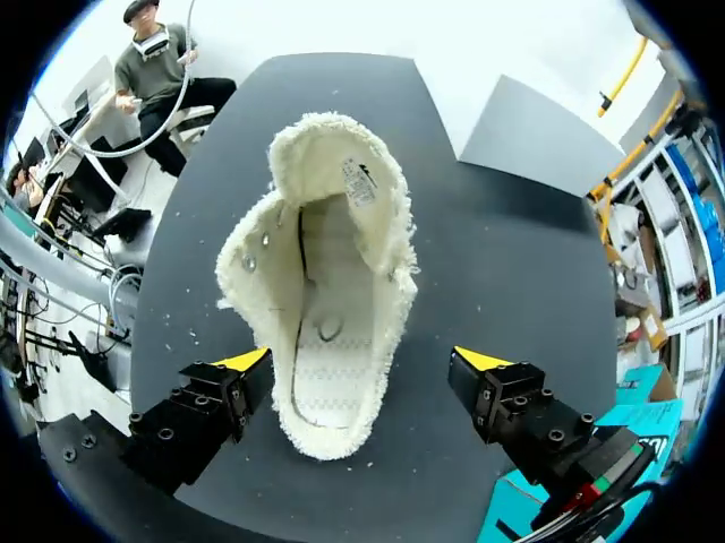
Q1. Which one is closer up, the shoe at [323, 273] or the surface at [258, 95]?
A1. shoe at [323, 273]

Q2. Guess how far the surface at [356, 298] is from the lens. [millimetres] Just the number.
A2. 197

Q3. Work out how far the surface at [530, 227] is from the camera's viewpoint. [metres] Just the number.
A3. 0.249

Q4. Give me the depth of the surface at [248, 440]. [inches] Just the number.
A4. 6.0

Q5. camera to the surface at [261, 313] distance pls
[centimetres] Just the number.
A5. 12.4

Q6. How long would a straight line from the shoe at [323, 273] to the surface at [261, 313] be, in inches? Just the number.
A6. 3.3

